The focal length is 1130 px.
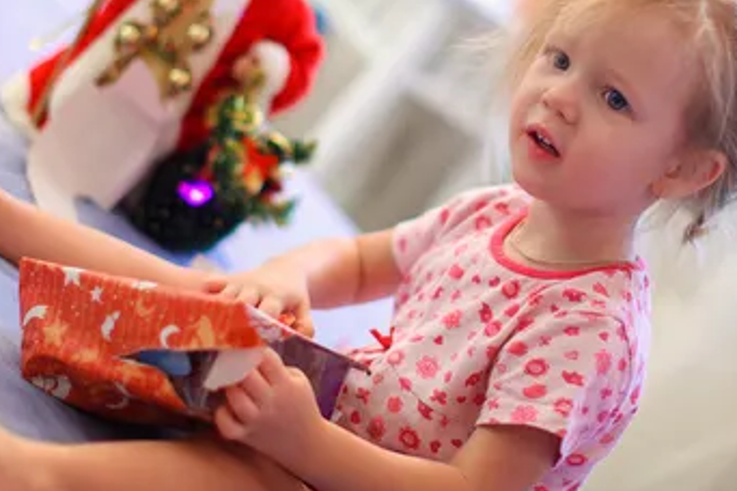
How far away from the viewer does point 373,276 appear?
1054mm

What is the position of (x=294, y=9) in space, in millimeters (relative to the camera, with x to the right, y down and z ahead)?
(-82, -261, 1247)

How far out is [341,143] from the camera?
220cm

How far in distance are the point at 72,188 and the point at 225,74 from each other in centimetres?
21

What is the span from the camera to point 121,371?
0.72 m

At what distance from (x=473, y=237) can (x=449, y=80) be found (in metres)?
1.29

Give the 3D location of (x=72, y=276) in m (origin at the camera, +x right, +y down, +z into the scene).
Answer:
(-0.19, 0.02, 0.74)

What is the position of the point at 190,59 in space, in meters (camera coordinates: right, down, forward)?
(-0.19, -0.20, 1.19)

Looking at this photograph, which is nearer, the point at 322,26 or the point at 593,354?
the point at 593,354

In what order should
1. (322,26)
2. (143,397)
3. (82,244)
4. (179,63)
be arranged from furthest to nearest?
1. (322,26)
2. (179,63)
3. (82,244)
4. (143,397)

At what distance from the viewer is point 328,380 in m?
0.83

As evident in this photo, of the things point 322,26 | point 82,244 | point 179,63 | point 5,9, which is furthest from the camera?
point 322,26

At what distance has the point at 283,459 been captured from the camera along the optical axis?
73 cm

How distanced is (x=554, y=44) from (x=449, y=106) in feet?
4.49

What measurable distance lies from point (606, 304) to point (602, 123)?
0.13 m

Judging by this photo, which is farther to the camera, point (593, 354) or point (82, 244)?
point (82, 244)

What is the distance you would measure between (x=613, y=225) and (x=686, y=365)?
2.47 feet

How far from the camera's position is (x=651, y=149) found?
80 centimetres

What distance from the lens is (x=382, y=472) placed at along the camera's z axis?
0.74 m

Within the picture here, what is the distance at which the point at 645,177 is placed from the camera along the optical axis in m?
0.81

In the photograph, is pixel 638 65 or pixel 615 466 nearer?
pixel 638 65

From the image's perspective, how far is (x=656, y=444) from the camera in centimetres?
155

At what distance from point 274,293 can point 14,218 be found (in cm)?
22
